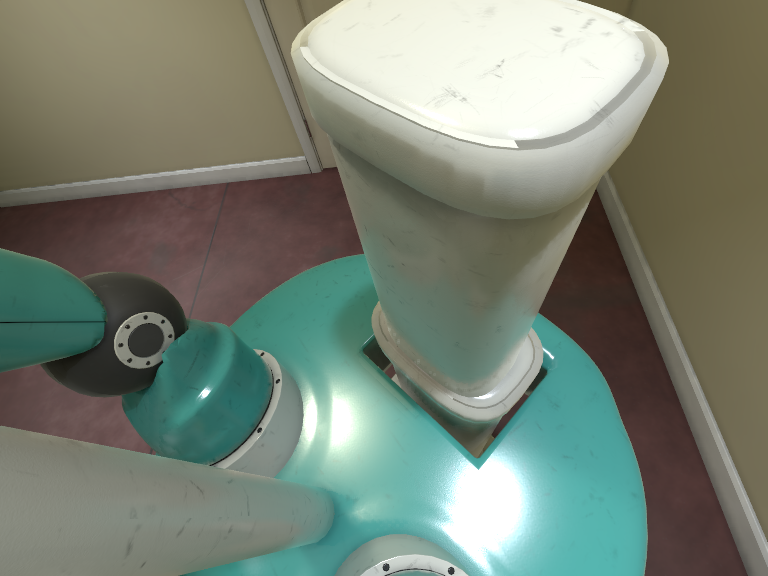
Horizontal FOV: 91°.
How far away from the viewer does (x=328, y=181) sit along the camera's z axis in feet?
6.16

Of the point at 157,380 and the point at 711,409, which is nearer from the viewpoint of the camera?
the point at 157,380

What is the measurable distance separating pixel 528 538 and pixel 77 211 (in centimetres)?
251.5

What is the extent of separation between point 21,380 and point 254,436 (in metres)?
1.78

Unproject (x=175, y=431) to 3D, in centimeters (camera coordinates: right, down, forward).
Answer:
(-18.6, 12.8, 33.8)

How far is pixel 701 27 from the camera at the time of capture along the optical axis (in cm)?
99.4

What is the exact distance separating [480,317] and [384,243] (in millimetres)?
67

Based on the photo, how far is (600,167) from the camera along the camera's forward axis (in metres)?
0.12

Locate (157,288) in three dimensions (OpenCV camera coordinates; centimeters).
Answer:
(-20.0, 0.0, 33.6)

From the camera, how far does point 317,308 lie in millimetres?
515

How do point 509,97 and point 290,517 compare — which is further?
point 290,517

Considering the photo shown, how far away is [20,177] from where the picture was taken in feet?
6.44

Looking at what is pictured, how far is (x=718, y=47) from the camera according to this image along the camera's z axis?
0.94 metres

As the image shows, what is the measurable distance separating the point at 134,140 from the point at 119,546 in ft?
6.90

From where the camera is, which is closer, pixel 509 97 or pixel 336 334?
pixel 509 97

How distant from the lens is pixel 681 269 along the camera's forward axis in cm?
114.0

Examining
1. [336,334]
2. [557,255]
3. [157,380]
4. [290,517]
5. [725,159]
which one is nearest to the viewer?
[557,255]

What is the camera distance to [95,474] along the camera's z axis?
0.13 m

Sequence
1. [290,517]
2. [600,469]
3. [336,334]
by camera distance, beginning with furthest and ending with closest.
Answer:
[336,334]
[600,469]
[290,517]

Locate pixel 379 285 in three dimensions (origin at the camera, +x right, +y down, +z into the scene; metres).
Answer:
(-0.003, -0.002, 0.284)

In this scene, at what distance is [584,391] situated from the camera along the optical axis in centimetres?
41.9

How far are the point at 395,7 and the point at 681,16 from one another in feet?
4.55

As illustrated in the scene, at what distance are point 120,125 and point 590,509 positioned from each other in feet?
7.01
